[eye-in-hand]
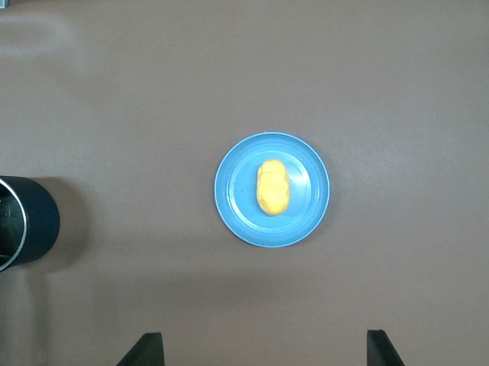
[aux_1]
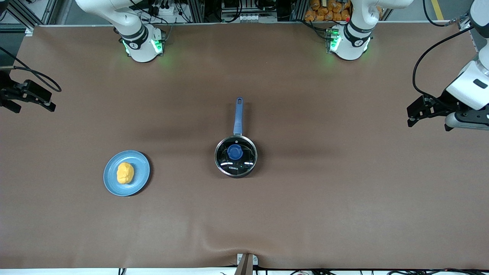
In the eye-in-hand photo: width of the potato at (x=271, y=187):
52 mm.
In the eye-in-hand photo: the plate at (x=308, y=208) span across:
200 mm.
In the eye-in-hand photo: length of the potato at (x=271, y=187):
93 mm.
